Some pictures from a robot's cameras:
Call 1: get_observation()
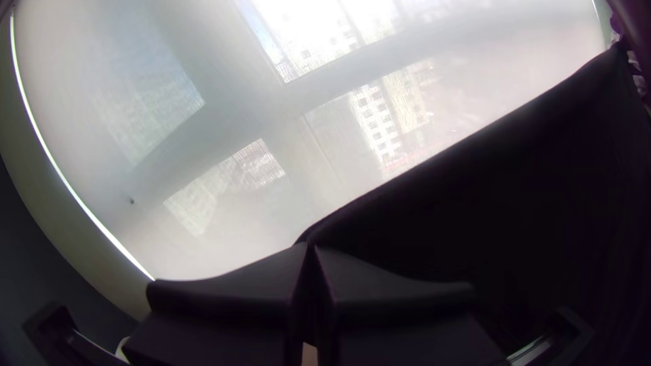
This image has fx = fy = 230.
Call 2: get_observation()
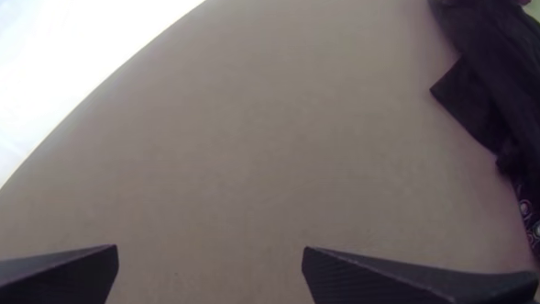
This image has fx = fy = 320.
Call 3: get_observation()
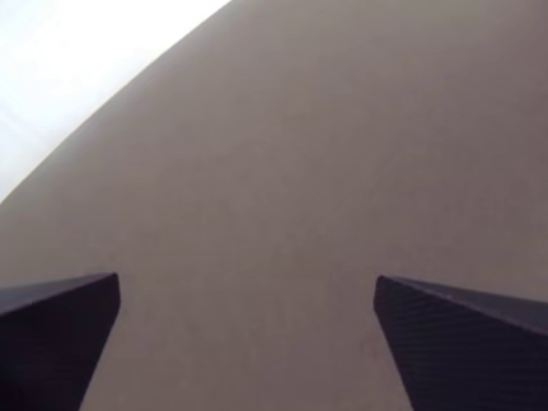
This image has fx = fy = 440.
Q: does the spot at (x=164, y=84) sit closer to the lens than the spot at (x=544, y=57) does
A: no
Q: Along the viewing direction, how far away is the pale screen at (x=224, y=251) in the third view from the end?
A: 51.1 centimetres
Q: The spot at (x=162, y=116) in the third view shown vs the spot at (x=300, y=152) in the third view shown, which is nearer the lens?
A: the spot at (x=300, y=152) in the third view shown
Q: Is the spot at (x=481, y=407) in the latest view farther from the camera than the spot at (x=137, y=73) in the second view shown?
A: no
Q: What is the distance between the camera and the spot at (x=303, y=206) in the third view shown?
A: 29.6 centimetres
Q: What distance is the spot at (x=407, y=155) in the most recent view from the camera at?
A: 28.8 centimetres
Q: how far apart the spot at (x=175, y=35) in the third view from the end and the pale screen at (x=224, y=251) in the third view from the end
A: 46.2 centimetres
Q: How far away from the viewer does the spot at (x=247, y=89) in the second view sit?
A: 31.9 centimetres
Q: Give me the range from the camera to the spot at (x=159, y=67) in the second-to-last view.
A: 35.1 centimetres
